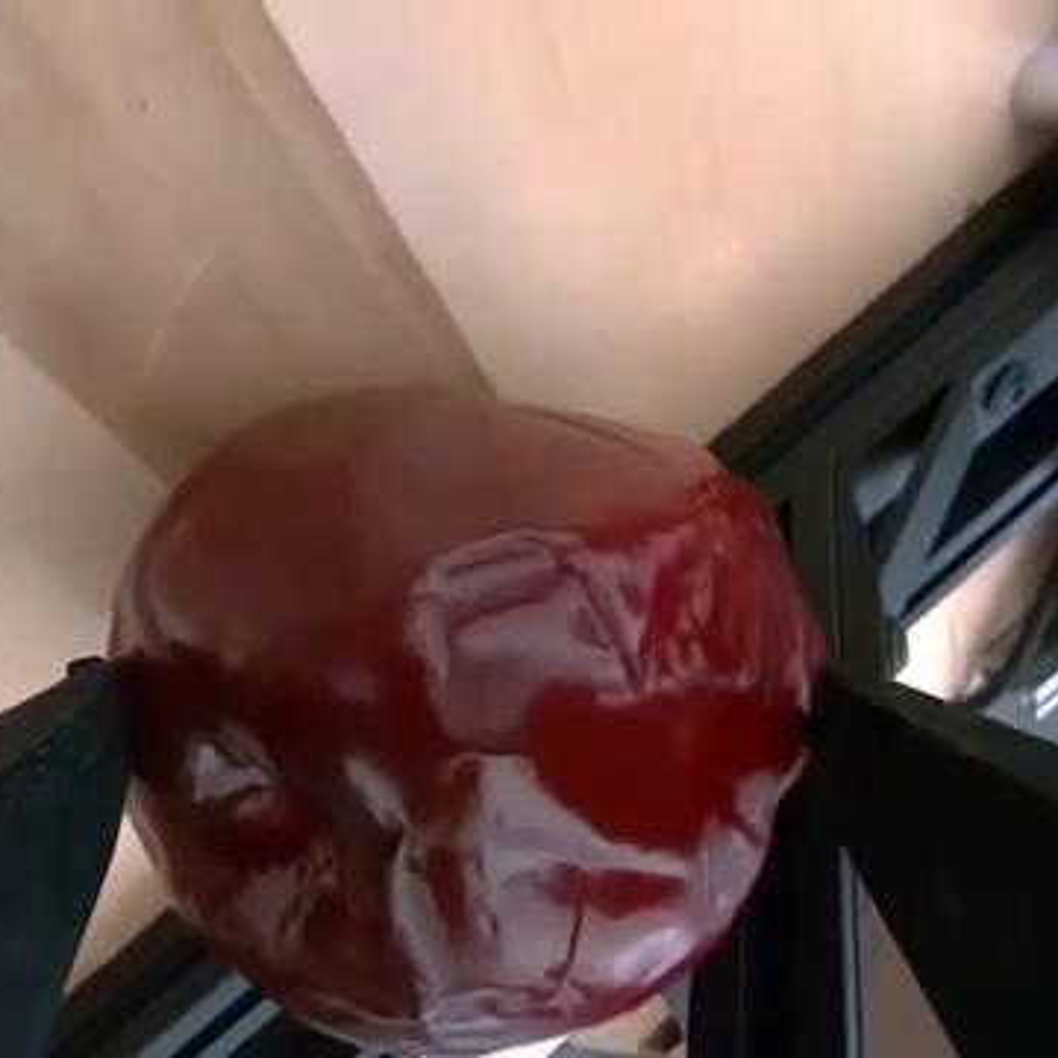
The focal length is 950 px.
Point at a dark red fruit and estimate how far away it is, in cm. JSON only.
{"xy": [462, 706], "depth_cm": 8.6}
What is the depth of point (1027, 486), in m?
0.198
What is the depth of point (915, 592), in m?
0.195
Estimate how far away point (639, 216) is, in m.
0.141
